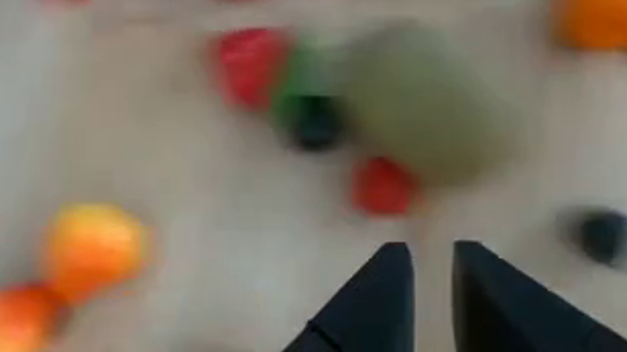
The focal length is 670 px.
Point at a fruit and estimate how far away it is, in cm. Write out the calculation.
Location: (92, 253)
Endpoints: (95, 204), (95, 291)
Size in the image = 291 - 204 = 87 px
Real size ≈ 3.0 cm
Distance = focal length * real size / size in the image = 670 * 3.0 / 87 = 23.1 cm
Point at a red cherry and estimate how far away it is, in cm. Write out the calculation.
Location: (381, 182)
Endpoints: (355, 176), (408, 202)
Size in the image = sqrt((408 - 355)^2 + (202 - 176)^2) = 59 px
Real size ≈ 2.2 cm
Distance = focal length * real size / size in the image = 670 * 2.2 / 59 = 25.0 cm
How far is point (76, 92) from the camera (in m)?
0.26
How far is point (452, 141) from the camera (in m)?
0.24
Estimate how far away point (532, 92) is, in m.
0.28
